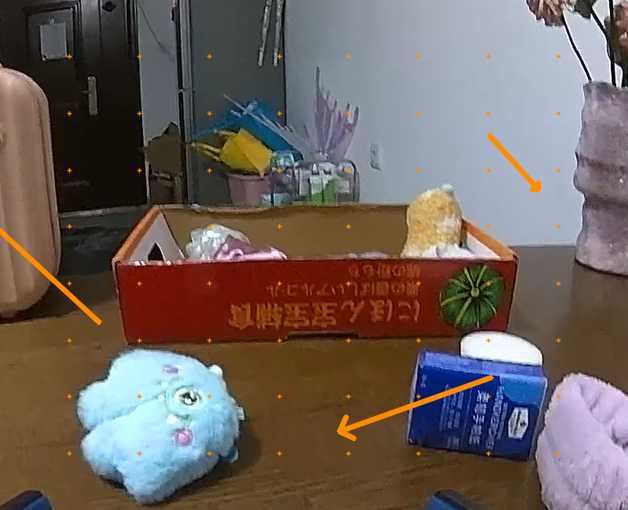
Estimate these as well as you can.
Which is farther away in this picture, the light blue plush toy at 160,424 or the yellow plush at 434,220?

My answer is the yellow plush.

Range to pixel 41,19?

4.154 m from the camera.

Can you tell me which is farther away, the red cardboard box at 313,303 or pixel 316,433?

the red cardboard box at 313,303

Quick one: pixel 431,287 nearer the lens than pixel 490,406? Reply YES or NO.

NO

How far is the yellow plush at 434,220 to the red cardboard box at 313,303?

0.172 m or so.

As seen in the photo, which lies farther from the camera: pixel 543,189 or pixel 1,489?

That's pixel 543,189.

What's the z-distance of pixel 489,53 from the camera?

Approximately 1.346 m.

